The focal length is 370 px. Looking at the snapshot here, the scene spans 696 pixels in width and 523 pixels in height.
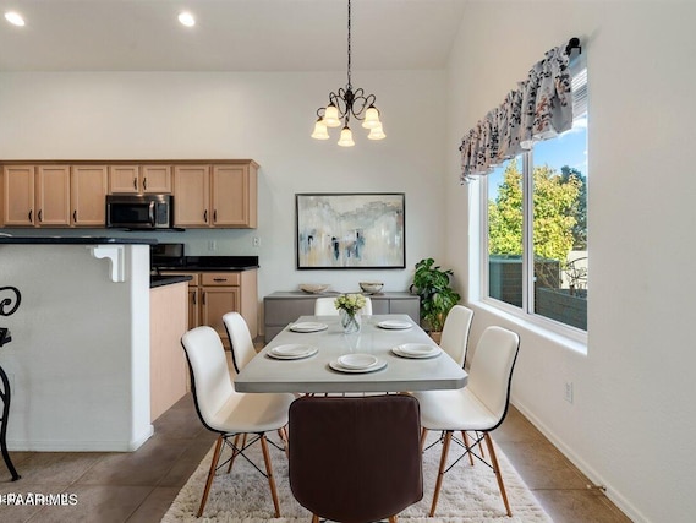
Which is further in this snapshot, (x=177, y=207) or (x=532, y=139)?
(x=177, y=207)

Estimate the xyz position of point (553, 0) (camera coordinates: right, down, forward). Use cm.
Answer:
(121, -153, 219)

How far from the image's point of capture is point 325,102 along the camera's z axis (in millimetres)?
4765

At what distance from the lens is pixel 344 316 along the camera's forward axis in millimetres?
2133

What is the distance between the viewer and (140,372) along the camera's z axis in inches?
89.3

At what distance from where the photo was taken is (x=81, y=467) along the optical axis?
201 centimetres

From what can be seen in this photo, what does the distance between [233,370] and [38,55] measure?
446cm

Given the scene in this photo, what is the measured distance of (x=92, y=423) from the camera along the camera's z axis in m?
2.18

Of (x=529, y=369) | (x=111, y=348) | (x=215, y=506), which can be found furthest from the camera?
(x=529, y=369)

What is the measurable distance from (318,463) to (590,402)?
1.54m

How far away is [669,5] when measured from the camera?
1.39 meters

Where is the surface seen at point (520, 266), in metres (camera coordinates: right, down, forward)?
(1.38, 0.04, 3.00)

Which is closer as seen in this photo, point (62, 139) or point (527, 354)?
point (527, 354)

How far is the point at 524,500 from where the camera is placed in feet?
5.60

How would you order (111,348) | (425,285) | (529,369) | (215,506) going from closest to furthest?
(215,506) → (111,348) → (529,369) → (425,285)

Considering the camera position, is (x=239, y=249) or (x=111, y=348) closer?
(x=111, y=348)

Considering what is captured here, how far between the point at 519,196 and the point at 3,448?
3.65 metres

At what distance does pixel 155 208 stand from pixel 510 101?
3.77m

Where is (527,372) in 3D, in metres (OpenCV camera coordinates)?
(1.25, 0.77, 2.59)

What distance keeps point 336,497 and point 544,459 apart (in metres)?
1.53

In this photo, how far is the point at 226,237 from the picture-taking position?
4.76 m

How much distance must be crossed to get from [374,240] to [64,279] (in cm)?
329

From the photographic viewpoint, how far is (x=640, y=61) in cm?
154
